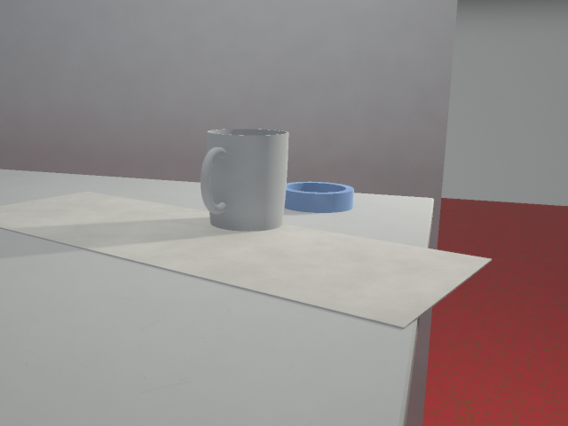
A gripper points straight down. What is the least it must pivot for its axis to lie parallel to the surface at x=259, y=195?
3°
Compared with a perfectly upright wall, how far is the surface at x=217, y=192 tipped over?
3°
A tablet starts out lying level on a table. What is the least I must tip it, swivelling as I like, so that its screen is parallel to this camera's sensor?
78°
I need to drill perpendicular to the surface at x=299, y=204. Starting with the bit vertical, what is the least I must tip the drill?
90°
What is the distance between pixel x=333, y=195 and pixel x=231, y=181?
17.2 cm
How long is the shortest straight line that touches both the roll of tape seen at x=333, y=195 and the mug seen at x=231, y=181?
5.9 cm
